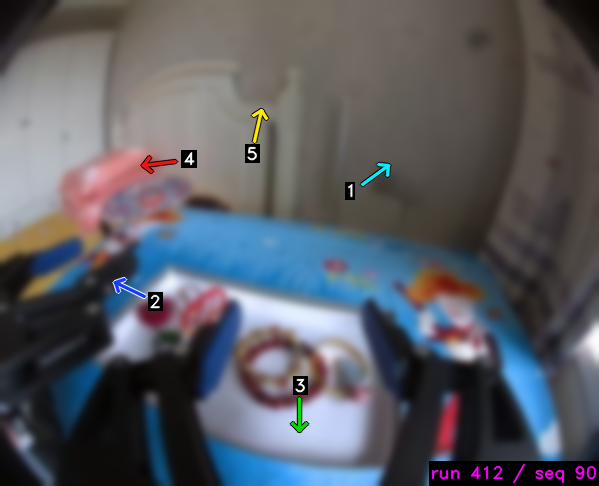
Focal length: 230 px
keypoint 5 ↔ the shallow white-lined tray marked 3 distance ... 85.7 centimetres.
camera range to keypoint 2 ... 10.4 centimetres.
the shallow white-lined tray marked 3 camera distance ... 14.6 centimetres.
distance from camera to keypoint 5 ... 70.7 centimetres.
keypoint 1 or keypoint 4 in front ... Keypoint 1.
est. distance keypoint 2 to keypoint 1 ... 75.2 centimetres.
